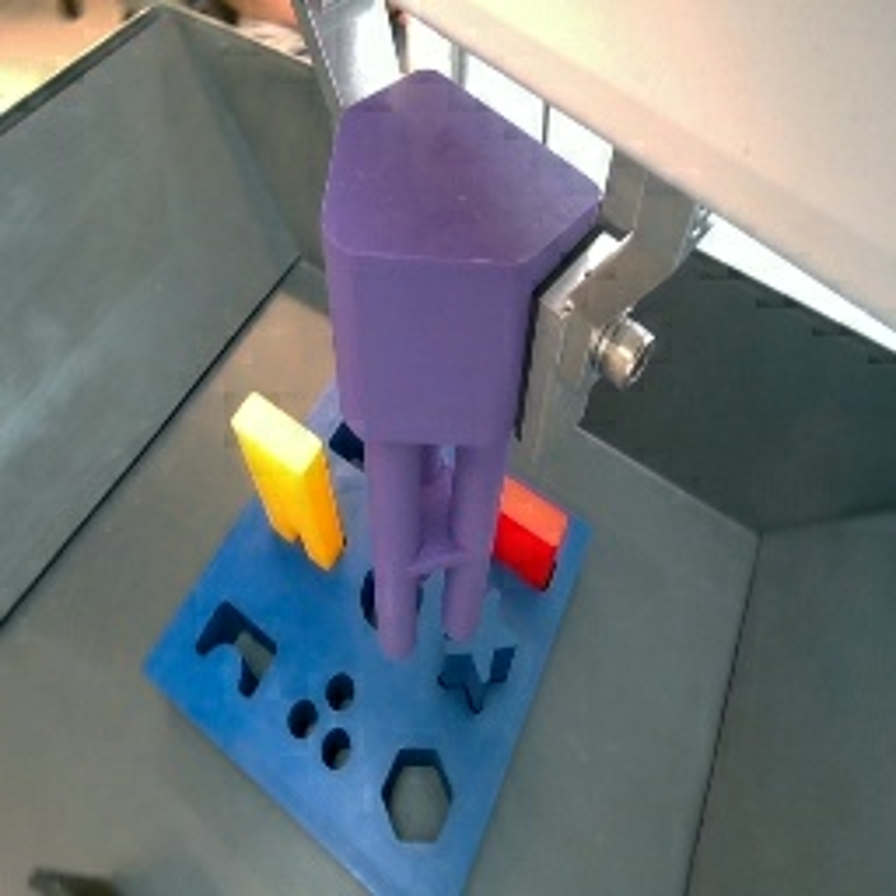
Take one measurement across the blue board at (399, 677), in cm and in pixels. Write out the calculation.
Physical span ≈ 23.5 cm
Edge pixels: (188, 601), (524, 723)
Span in the image = √((524 − 188)² + (723 − 601)²) = 357 px
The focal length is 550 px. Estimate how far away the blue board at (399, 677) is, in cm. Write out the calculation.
Depth = focal length × physical span ÷ span in the image = 550 × 23.5 ÷ 357 = 36.2 cm
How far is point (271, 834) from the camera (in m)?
0.364
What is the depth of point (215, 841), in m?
0.361
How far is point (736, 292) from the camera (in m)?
0.382
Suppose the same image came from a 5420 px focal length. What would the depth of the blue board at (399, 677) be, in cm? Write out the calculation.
Depth = focal length × physical span ÷ span in the image = 5420 × 23.5 ÷ 357 = 356.8 cm
